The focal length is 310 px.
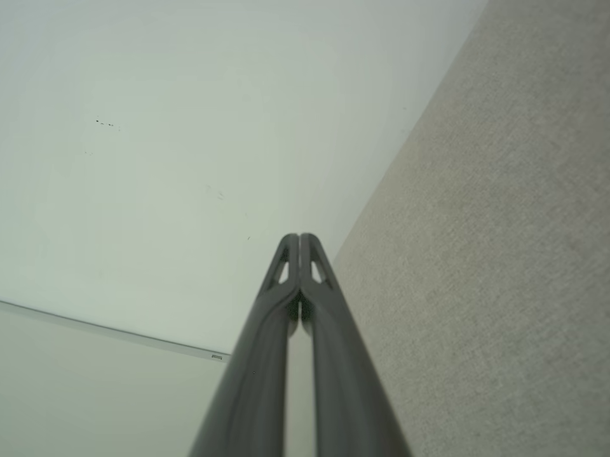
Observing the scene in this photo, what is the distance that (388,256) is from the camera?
33.7 centimetres

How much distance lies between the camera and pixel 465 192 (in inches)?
9.52

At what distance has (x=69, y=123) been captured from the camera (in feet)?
1.963

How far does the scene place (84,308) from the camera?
3.040ft

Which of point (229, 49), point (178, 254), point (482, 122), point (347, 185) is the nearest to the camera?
point (482, 122)

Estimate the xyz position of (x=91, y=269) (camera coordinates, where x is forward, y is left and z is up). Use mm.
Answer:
(831, 585, -113)

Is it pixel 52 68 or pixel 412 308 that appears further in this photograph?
pixel 52 68

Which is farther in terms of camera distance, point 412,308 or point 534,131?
point 412,308

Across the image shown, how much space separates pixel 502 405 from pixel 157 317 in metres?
0.971

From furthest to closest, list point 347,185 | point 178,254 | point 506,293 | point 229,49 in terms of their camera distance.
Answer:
point 178,254 → point 347,185 → point 229,49 → point 506,293

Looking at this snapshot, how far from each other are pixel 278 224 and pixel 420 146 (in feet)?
1.415

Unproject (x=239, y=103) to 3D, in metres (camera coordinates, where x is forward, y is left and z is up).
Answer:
(0.564, 0.119, 0.230)

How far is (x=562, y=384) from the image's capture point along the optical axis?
0.475 ft

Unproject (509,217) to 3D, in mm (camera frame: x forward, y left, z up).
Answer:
(196, -129, 7)

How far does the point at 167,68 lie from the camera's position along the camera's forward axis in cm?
53.2

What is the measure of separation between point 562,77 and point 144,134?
2.109 ft

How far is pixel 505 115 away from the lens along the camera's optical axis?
0.224 metres

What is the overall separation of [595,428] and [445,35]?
54.1cm

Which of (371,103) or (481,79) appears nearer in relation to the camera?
(481,79)

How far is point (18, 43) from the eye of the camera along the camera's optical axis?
0.511m

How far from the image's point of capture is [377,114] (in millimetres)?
565

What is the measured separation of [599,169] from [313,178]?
518 millimetres

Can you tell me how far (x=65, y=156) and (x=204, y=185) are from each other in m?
0.302
